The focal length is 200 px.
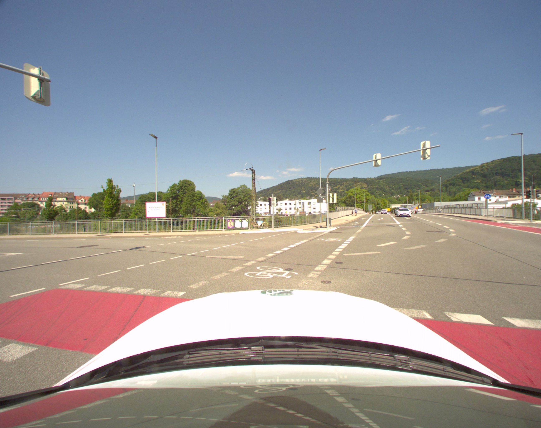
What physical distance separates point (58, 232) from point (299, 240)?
1069 inches

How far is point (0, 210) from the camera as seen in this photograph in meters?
22.7

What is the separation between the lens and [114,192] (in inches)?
824

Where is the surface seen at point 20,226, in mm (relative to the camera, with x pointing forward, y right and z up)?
(20520, -25706, -1391)

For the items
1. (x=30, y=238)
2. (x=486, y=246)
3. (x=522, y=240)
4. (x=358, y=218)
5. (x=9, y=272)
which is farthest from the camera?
(x=358, y=218)

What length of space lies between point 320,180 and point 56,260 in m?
23.6

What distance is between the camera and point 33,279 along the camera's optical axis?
536cm

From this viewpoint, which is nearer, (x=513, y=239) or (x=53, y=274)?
(x=53, y=274)

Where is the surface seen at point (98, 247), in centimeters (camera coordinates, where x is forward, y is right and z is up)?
(1074, -934, -180)

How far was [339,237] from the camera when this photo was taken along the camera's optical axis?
11841mm

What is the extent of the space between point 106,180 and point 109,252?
52.4ft

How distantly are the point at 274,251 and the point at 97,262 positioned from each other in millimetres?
6258

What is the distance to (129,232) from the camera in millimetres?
19965

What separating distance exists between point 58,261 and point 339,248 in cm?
1082

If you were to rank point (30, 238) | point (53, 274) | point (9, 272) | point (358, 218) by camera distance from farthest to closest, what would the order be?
point (358, 218)
point (30, 238)
point (9, 272)
point (53, 274)

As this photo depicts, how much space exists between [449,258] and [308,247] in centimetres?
465

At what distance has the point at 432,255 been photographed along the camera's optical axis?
6435 mm

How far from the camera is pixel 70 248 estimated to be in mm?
10666

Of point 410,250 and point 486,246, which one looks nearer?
point 410,250

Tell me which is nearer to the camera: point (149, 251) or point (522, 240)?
point (149, 251)

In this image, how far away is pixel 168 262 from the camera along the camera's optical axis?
6.65m

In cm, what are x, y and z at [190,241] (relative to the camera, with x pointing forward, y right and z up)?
(1213, -500, -170)

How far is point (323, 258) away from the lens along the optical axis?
22.1 feet
